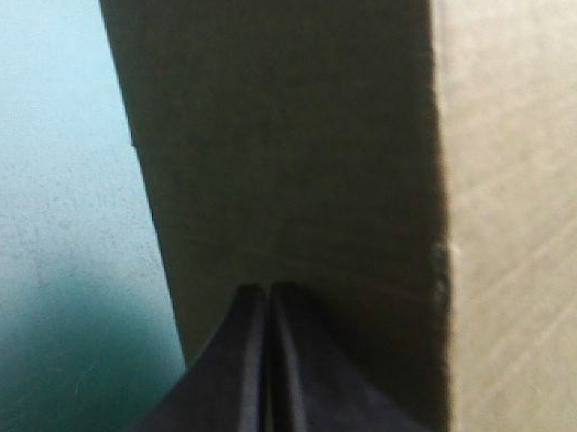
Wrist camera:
Does this frame include the shadowed board? True or false?

True

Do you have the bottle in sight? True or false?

False

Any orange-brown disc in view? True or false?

False

